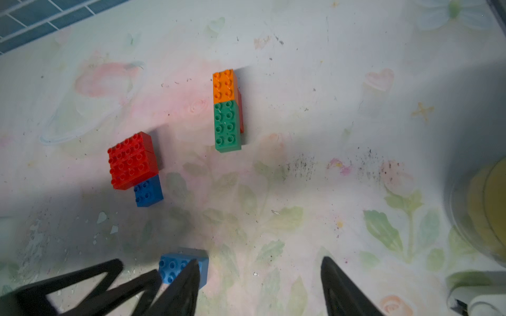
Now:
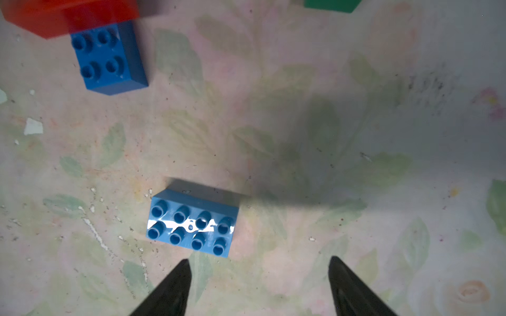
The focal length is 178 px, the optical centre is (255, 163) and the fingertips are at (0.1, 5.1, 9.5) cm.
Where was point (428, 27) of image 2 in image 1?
[288, 140]
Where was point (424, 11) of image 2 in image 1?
[284, 134]
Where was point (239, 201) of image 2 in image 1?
[208, 253]
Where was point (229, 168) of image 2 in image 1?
[202, 233]
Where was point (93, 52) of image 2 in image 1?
[141, 191]
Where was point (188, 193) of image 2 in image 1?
[181, 253]
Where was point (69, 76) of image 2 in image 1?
[131, 202]
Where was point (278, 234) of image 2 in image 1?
[233, 273]
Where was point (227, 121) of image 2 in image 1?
[199, 208]
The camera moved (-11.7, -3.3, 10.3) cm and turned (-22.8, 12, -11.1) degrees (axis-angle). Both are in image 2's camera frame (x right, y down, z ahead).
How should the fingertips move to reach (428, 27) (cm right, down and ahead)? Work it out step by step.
Same point in image 1: (288, 140)
Lens distortion: small
Corrected for the turn = (288, 140) rotated by (22.8, -12, 11.1) degrees = (264, 66)
Parallax in x = 264 - 428 = -164 px
Pixels from centre = 264 - 255 = 9 px
Depth = (focal length × move right - pixels from centre × move ahead) / parallax = (178 × (-11.7) - 9 × 10.3) / (-164) = (-2082.6 - 92.7) / (-164) = -2175.3 / (-164) = 13.3 cm
Right of the camera ≈ 12.9 cm
Down from the camera ≈ -9.6 cm
Offset = (right, down, depth) - fingertips = (12.9, -9.6, 13.3) - (0.1, 5.1, 9.5) = (12.8, -14.7, 3.8) cm
Would the fingertips close on that exact spot? no
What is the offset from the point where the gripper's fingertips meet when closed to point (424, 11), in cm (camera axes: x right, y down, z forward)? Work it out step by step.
Same point in image 1: (284, 134)
Lens distortion: small
Corrected for the turn = (284, 134) rotated by (22.8, -12, 11.1) degrees = (261, 57)
Parallax in x = 261 - 424 = -163 px
Pixels from centre = 261 - 255 = 6 px
Depth = (focal length × move right - pixels from centre × move ahead) / parallax = (178 × (-11.7) - 6 × 10.3) / (-163) = (-2082.6 - 61.8) / (-163) = -2144.4 / (-163) = 13.2 cm
Right of the camera ≈ 12.6 cm
Down from the camera ≈ -10.5 cm
Offset = (right, down, depth) - fingertips = (12.6, -10.5, 13.2) - (0.1, 5.1, 9.5) = (12.5, -15.6, 3.7) cm
Would the fingertips close on that exact spot? no
